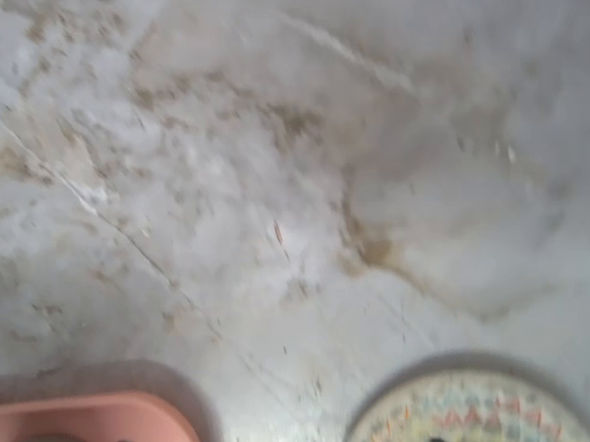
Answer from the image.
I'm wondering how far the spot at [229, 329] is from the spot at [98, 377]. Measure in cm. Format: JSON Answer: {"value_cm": 7.1}
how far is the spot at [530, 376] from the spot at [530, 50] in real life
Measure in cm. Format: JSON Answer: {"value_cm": 12.1}
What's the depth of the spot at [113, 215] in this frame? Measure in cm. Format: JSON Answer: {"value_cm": 18.5}
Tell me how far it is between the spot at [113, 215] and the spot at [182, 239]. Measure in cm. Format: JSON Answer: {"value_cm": 3.5}
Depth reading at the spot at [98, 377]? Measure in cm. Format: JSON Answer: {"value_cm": 19.1}
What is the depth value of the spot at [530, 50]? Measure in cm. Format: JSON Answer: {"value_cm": 16.3}
